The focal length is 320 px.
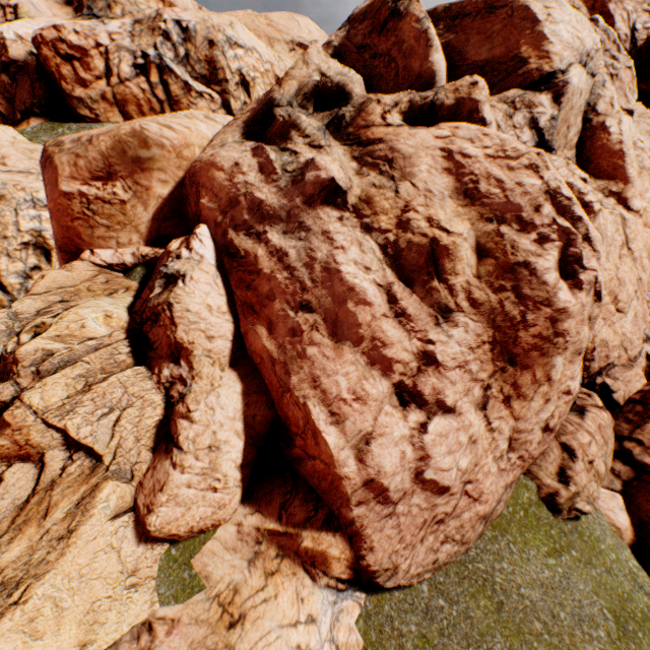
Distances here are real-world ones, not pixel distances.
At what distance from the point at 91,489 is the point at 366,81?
10.2 metres

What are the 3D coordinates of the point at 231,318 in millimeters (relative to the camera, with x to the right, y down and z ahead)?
(-1773, -125, 6133)

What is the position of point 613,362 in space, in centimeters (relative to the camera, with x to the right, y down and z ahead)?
(712, 91, 801)

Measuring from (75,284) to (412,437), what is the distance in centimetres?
714

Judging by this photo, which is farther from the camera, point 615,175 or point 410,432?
point 615,175

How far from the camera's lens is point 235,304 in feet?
20.6

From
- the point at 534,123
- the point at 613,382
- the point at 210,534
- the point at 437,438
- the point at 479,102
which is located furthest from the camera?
the point at 613,382

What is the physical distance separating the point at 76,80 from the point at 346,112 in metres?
61.8

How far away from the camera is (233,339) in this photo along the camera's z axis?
612 centimetres

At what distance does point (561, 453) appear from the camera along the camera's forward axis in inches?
249

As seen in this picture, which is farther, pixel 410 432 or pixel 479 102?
pixel 479 102

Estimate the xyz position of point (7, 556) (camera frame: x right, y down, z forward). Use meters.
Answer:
(-4.60, 3.35, 4.71)

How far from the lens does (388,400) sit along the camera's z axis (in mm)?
4953

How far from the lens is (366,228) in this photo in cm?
557

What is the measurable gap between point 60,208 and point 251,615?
8425 mm

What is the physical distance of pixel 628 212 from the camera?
891 cm

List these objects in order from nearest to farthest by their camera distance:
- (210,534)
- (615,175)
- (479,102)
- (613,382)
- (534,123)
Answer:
(210,534) → (479,102) → (534,123) → (613,382) → (615,175)

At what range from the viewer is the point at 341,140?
6.89m

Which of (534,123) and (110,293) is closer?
(110,293)

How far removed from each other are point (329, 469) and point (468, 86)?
307 inches

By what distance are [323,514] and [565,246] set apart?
18.4 ft

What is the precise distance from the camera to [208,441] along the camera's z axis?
17.4 feet

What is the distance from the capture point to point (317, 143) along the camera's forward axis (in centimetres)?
646
